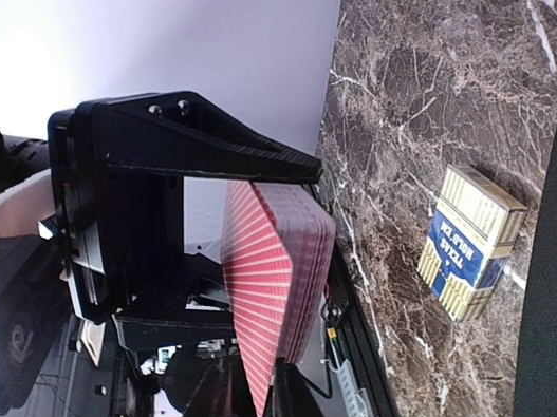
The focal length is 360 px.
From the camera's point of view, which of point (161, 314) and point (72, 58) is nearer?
point (161, 314)

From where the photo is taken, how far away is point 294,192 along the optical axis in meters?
0.115

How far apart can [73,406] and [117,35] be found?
16.198ft

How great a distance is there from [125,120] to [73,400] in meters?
5.166

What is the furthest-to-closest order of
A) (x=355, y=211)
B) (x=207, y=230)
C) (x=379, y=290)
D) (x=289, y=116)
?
(x=207, y=230)
(x=289, y=116)
(x=355, y=211)
(x=379, y=290)

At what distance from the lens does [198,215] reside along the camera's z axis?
0.703 m

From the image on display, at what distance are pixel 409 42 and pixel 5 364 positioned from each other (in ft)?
1.171

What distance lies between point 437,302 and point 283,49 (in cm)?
42.7

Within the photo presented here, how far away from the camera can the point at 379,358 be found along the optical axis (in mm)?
365

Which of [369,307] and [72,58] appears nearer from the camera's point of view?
[369,307]

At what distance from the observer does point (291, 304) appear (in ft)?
0.340

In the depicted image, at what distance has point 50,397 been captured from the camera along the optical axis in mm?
3414

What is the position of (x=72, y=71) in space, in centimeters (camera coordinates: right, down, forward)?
(-32.3, -21.6, 47.7)

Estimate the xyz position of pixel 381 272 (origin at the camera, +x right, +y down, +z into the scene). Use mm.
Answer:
(110, 69, 375)

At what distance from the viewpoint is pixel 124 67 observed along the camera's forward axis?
0.494 meters

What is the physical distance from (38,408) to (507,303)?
4.729 m

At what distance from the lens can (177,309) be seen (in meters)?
0.150

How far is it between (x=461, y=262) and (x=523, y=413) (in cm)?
10.9

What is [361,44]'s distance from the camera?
1.311 feet

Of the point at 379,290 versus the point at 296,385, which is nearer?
the point at 296,385

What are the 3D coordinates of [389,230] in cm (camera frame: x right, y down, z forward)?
(11.4, 2.3, 35.9)

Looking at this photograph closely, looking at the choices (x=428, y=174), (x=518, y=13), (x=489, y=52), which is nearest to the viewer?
(x=518, y=13)

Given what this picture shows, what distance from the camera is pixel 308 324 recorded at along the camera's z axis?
0.106 m
